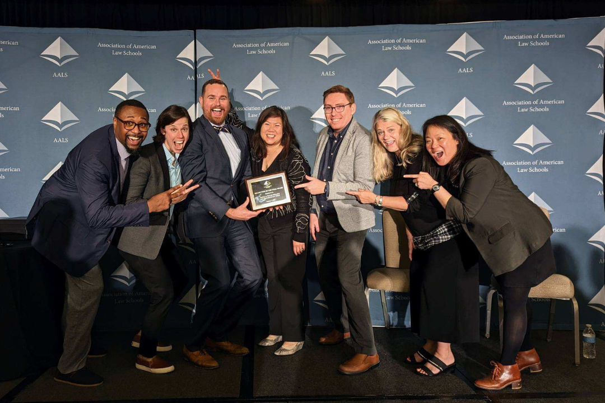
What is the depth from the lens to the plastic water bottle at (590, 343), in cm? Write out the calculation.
Edge pixels: (589, 324), (589, 359)
Physical size across the view ≈ 25.6 cm
Size in the image = 359 − 324 = 35 px
Focal length ≈ 440 px
Depth = focal length × physical size ÷ size in the image = 440 × 25.6 ÷ 35 = 321.8 cm
